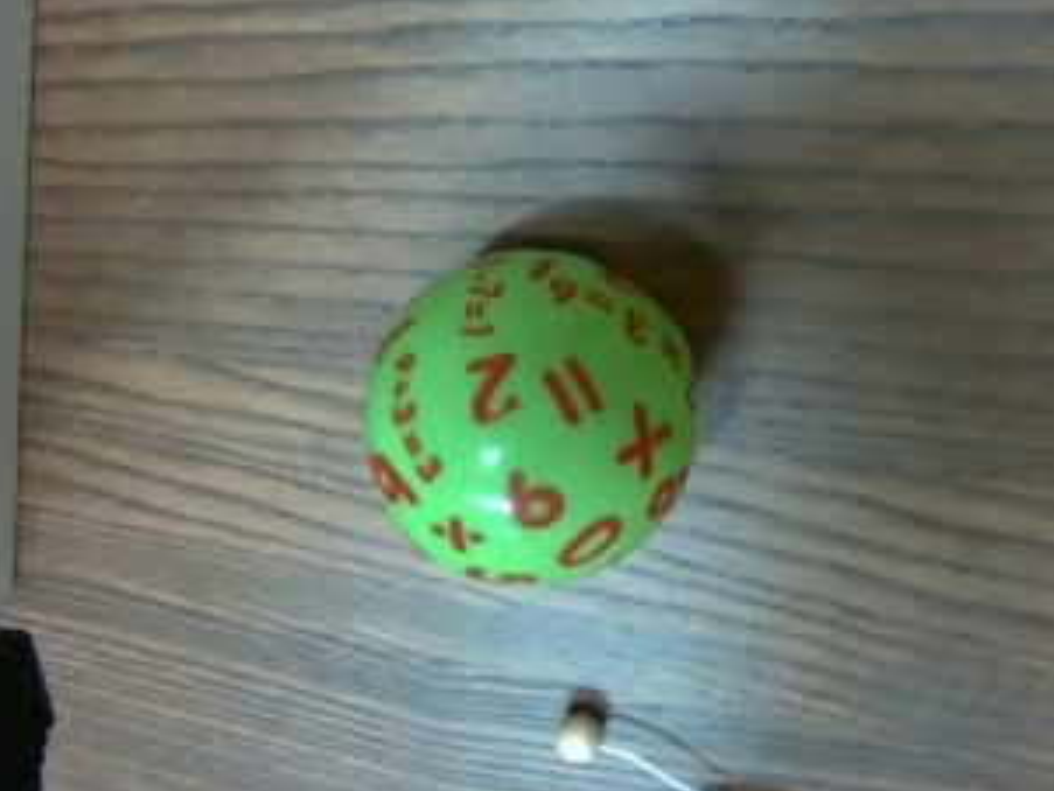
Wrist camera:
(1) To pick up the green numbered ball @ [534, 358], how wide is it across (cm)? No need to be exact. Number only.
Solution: 6
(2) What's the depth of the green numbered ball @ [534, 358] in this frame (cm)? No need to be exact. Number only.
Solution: 20
